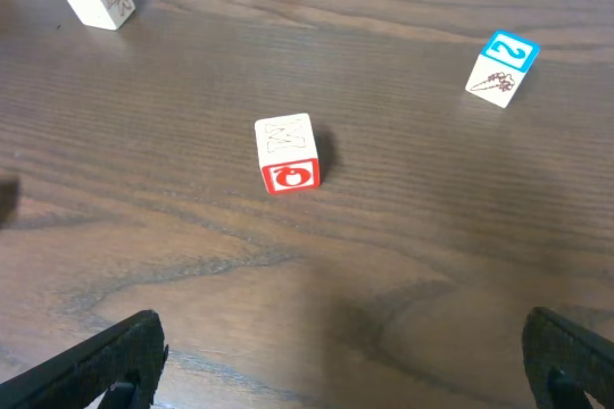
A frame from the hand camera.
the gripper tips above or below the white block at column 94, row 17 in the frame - Below.
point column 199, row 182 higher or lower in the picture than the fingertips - Higher.
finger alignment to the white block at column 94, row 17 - 7 inches left and 3 inches up.
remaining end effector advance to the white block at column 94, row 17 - 9 inches.
